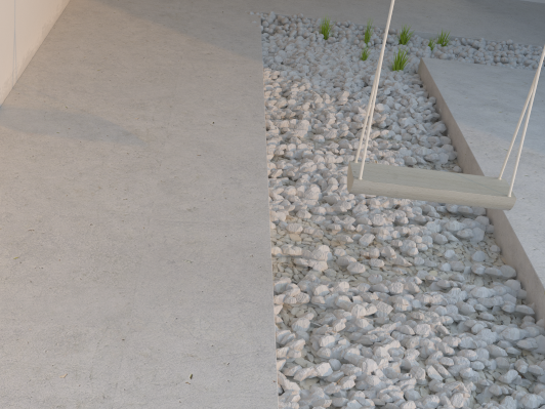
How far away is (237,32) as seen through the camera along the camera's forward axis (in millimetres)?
4943

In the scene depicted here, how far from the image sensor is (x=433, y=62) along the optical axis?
4.74 metres

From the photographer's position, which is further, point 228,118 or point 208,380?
point 228,118

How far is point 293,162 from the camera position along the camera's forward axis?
3.60 meters

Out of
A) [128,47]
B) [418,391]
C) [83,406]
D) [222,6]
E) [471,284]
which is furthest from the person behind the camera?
[222,6]

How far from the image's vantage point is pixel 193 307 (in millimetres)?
2542

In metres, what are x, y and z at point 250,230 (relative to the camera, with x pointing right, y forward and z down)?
(-0.07, 2.99, 0.08)

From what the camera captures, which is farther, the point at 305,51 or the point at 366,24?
the point at 366,24

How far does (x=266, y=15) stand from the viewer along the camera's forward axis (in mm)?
5313

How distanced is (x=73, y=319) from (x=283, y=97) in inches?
80.7

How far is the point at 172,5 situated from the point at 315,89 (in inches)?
52.2

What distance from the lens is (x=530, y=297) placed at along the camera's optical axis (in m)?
2.90

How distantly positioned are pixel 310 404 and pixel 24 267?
0.93 metres

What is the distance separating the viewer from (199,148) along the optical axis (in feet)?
11.5

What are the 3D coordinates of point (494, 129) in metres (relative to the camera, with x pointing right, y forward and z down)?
(0.96, 3.98, -0.32)

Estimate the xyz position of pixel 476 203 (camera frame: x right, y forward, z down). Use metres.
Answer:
(0.57, 2.58, 0.00)

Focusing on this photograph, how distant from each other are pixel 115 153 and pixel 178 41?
1.45 metres

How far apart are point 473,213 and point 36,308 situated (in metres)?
1.73

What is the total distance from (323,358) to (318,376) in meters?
0.09

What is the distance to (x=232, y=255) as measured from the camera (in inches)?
111

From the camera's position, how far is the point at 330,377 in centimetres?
241

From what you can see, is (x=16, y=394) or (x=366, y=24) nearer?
(x=16, y=394)

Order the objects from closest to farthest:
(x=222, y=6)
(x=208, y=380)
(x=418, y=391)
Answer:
(x=208, y=380)
(x=418, y=391)
(x=222, y=6)
